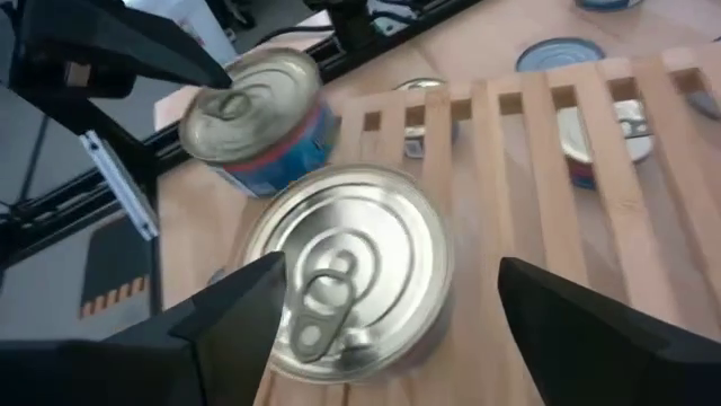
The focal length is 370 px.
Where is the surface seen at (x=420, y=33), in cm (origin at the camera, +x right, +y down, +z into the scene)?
(8.5, -24.8, 52.8)

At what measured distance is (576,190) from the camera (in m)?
0.341

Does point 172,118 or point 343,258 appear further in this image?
point 172,118

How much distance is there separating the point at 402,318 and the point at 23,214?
0.672m

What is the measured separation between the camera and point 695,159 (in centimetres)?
16.1

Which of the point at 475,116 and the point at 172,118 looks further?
the point at 172,118

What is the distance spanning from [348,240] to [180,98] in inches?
23.77

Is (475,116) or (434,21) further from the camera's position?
(434,21)

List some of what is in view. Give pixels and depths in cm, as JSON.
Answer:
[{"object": "silver tin", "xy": [355, 271], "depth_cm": 13.5}]

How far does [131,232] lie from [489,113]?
49.8cm

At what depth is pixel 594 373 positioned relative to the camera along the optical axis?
69 mm

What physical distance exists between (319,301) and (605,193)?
137 millimetres

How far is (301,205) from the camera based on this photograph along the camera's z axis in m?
0.154

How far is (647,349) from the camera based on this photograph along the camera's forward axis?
5.8 centimetres

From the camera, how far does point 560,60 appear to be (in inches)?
15.21

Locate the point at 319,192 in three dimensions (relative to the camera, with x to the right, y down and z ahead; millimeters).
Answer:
(-18, -5, 154)

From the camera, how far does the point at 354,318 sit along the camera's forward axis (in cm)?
12.8

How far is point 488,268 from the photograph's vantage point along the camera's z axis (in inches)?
6.39
